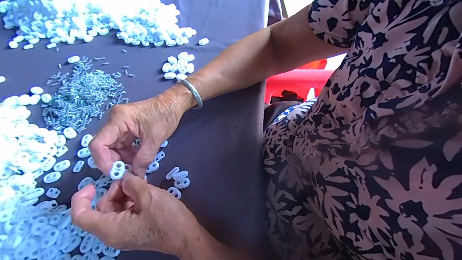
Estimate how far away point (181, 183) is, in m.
0.29
